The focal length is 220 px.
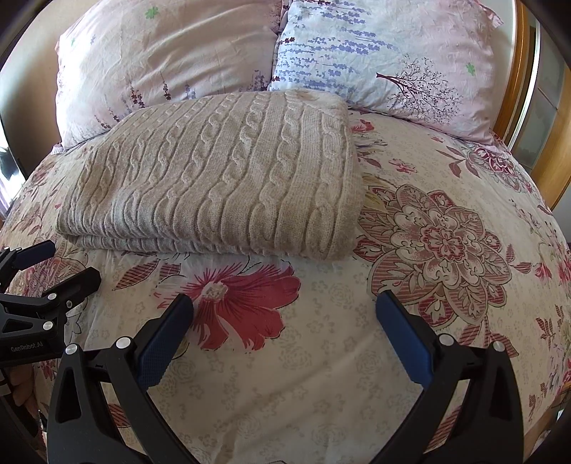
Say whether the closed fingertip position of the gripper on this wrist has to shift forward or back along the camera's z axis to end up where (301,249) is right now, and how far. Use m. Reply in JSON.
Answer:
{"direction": "back", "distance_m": 0.030}

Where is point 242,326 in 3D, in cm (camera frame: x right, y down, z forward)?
(-2.2, 4.8, 10.1)

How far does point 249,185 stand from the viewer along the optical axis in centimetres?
11.1

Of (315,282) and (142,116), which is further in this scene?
(142,116)

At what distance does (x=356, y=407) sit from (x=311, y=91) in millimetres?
252

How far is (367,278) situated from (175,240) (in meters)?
0.11

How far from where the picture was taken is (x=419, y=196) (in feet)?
0.54

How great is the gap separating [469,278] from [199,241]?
0.578 ft

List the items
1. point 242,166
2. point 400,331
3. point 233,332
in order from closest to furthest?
point 400,331 < point 233,332 < point 242,166

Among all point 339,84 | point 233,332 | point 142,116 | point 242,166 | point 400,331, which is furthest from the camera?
point 339,84

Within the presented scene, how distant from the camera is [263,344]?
95 millimetres

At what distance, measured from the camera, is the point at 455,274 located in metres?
0.12

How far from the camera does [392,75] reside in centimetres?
21.7

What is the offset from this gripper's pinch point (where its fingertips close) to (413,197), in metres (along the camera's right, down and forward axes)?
(0.107, -0.065, 0.033)

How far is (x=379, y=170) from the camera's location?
7.31 inches

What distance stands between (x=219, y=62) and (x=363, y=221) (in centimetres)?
30.1

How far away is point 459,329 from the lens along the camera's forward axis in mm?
92

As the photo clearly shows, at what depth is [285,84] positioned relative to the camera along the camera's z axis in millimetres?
267

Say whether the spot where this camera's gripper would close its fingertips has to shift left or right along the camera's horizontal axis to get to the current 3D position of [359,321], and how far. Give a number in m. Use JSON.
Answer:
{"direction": "right", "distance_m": 0.036}

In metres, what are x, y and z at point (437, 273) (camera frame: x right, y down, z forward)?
(0.099, 0.027, 0.116)

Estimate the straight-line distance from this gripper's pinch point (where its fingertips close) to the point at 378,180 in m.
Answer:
0.12

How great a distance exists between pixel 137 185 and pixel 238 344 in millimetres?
117

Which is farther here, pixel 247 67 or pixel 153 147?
pixel 247 67

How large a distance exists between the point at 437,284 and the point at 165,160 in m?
0.20

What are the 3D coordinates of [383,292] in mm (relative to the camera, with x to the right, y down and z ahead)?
(50, 31, 101)

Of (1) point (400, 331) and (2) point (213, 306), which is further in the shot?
(2) point (213, 306)

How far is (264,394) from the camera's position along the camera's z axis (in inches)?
3.04
